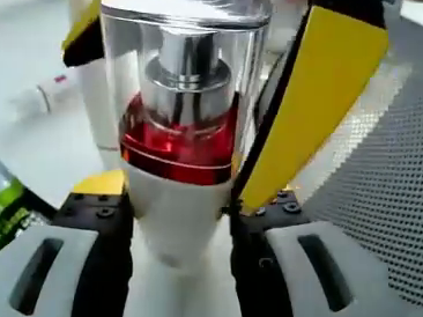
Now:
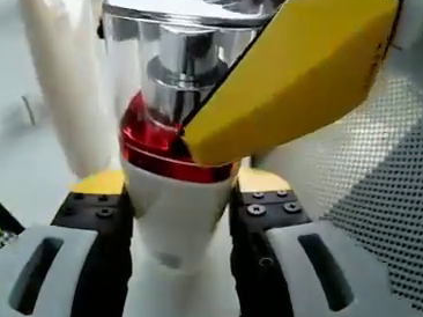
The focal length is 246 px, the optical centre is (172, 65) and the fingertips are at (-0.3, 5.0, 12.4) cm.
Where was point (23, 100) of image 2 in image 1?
[38, 88]
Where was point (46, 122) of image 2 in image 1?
[62, 109]
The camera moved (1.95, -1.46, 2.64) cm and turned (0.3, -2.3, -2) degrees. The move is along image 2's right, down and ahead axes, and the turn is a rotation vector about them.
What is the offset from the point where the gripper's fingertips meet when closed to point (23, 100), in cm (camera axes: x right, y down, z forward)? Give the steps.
Match in image 1: (38, 88)
Lens distortion: too large to triangulate
Depth by eye: about 23.4 cm
Right of the camera: about -16.5 cm
Down from the camera: about 3.8 cm
From the fingertips = (right, down, depth) - fingertips = (-16.5, 3.8, 23.4) - (-0.3, 5.0, 12.4) = (-16.2, -1.2, 11.0) cm
Would closing now pinch that exact spot? no
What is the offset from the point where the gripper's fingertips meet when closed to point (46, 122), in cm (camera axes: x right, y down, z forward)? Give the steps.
Match in image 1: (62, 109)
Lens distortion: too large to triangulate
Depth by eye: about 24.7 cm
Right of the camera: about -14.3 cm
Down from the camera: about 6.4 cm
From the fingertips = (right, down, depth) - fingertips = (-14.3, 6.4, 24.7) - (-0.3, 5.0, 12.4) = (-14.0, 1.4, 12.3) cm
Would closing now pinch that exact spot? no
